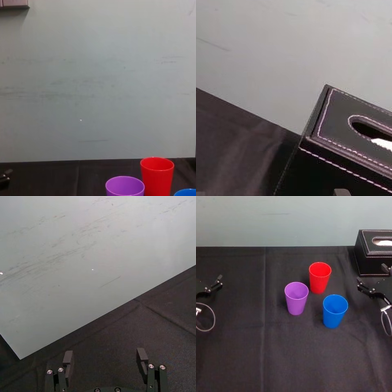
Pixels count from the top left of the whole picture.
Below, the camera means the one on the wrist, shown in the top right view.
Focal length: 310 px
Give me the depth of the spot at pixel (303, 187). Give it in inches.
9.7 in
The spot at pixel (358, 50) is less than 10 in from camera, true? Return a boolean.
false
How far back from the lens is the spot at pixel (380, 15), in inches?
24.7 in
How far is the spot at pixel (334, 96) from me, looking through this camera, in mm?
324 mm
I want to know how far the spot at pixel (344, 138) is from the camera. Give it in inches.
9.9 in
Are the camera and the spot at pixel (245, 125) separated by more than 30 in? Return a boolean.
false
